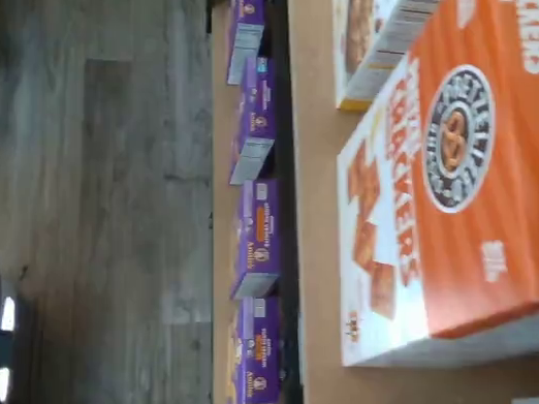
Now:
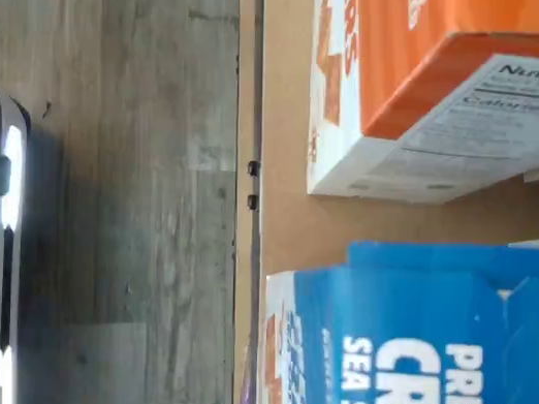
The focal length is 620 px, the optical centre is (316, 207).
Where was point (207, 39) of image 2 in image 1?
[180, 199]
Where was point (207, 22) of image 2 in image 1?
[180, 183]
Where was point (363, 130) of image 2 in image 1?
[432, 334]
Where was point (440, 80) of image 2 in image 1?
[513, 317]
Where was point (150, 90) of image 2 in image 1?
[126, 248]
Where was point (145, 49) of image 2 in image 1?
[121, 210]
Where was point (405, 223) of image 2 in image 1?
[427, 389]
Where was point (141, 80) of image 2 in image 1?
[118, 239]
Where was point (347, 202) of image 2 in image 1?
[378, 372]
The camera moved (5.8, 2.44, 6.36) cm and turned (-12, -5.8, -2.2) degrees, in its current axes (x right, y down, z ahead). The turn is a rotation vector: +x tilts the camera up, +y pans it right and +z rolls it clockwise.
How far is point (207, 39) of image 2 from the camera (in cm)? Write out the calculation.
Match in image 1: (180, 199)
Lens distortion: small
Without the rotation = (180, 199) rotated by (12, 5.8, 2.2) degrees = (245, 64)
Parallax in x = 245 − 207 = 38 px
Pixels from centre = 245 − 316 = -71 px
Depth = (focal length × move right − pixels from centre × move ahead) ÷ parallax = (620 × 5.8 − (-71) × 6.36) ÷ 38 = (3596 − (-451.56)) ÷ 38 = 4047.56 ÷ 38 = 106.5 cm
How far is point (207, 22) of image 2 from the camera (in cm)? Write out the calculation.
Match in image 1: (180, 183)
Lens distortion: small
Without the rotation = (180, 183) rotated by (12, 5.8, 2.2) degrees = (245, 47)
Parallax in x = 245 − 207 = 38 px
Pixels from centre = 245 − 316 = -71 px
Depth = (focal length × move right − pixels from centre × move ahead) ÷ parallax = (620 × 5.8 − (-71) × 6.36) ÷ 38 = (3596 − (-451.56)) ÷ 38 = 4047.56 ÷ 38 = 106.5 cm
